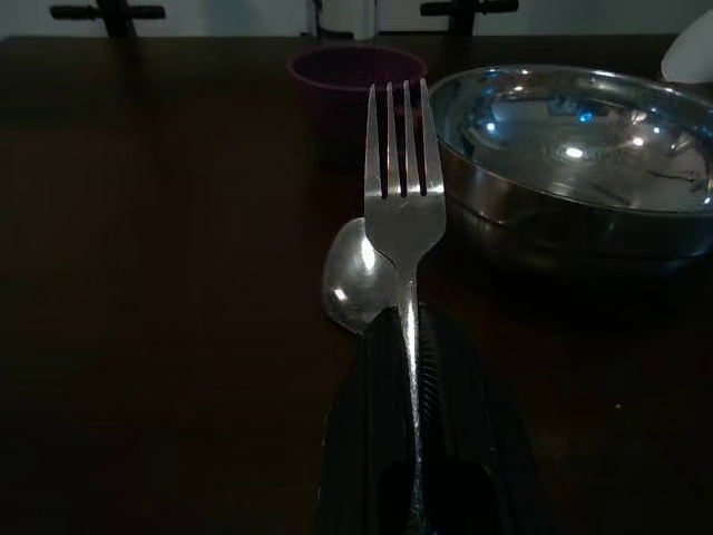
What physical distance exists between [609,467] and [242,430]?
13.1 cm

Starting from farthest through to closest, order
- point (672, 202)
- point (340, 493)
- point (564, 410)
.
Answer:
point (672, 202) > point (564, 410) > point (340, 493)

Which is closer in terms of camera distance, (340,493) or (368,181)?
(340,493)

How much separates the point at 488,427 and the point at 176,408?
0.139 metres

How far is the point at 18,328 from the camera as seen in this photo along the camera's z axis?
20.8 centimetres

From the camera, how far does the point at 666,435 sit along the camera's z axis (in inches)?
6.64

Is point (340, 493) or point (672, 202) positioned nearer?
point (340, 493)

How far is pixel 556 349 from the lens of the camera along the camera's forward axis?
0.196m

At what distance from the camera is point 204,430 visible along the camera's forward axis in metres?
0.168

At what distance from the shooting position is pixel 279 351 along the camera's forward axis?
0.194 m

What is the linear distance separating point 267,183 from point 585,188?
0.636ft

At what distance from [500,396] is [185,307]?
0.558ft

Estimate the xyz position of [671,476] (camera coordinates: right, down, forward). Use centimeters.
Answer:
(10.8, 7.4, 15.7)

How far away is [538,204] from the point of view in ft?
0.589

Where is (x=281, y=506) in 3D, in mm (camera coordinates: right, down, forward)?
(-24, 80, 149)

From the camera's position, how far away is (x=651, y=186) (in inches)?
9.80

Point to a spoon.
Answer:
[353, 279]

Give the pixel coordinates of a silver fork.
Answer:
(404, 223)

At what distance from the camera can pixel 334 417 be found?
3.13 inches
